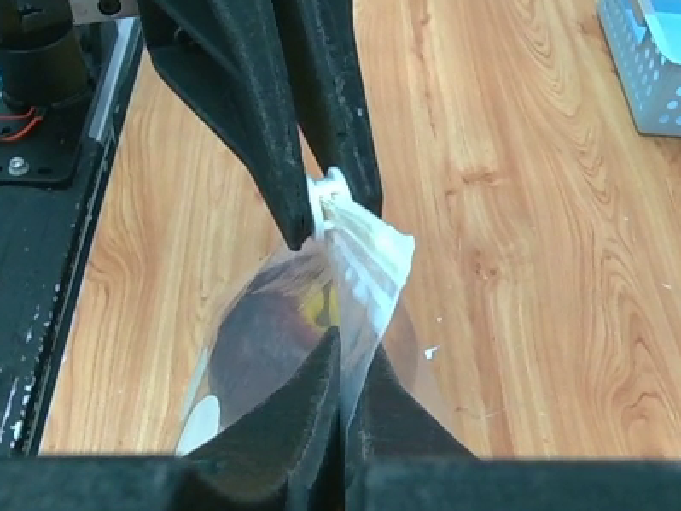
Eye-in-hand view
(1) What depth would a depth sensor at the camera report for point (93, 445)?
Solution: 385 mm
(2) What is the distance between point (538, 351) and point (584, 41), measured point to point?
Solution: 368 mm
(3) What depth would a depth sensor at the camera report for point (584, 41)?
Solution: 648 mm
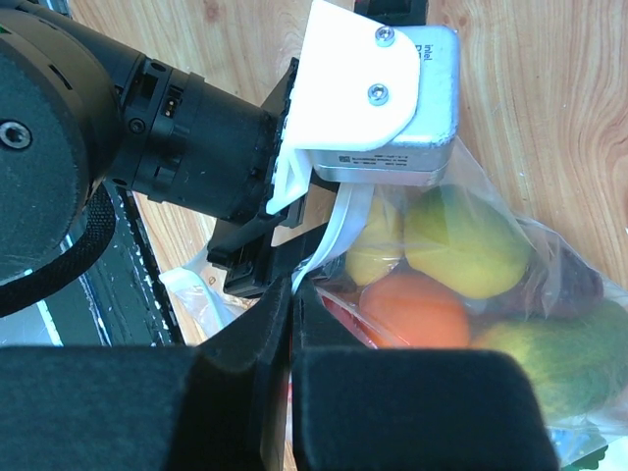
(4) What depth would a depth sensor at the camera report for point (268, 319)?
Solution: 97 mm
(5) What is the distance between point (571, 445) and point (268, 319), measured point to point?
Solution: 270 mm
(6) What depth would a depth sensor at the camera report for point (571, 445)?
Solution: 253 mm
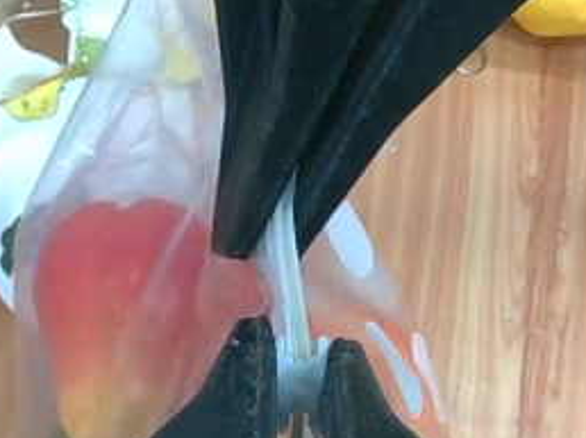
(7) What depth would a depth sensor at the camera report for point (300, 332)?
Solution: 137 mm
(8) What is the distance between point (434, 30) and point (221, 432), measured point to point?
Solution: 65 mm
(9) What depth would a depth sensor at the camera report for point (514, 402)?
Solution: 390 mm
